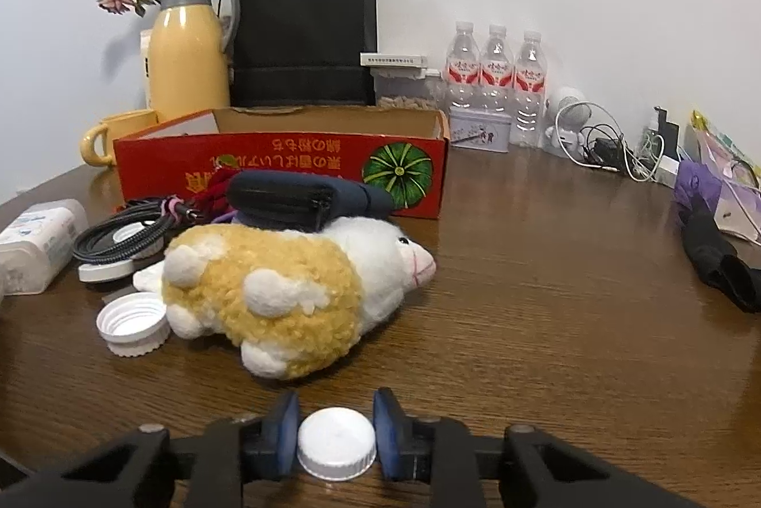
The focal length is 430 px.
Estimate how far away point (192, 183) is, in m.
0.379
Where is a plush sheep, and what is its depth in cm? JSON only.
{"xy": [295, 298], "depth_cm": 15.7}
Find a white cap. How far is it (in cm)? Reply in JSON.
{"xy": [336, 443], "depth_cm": 12.6}
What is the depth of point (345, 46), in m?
0.631
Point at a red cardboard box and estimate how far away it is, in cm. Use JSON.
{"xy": [394, 150], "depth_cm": 32.9}
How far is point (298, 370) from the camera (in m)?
0.175
